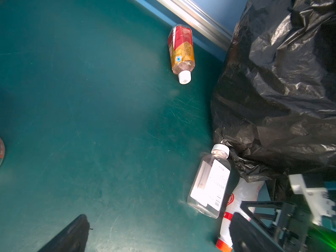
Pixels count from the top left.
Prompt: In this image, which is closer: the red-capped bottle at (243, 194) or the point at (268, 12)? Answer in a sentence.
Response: The point at (268, 12) sits closer.

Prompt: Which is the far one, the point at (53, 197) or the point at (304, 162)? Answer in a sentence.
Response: The point at (304, 162) sits farther back.

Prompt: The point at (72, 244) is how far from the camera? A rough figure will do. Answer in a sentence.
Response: It's about 6 centimetres away.

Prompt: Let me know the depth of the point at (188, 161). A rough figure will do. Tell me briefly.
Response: Somewhere near 34 centimetres.

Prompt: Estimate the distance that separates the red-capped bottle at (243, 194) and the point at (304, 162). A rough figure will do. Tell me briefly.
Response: Around 13 centimetres.

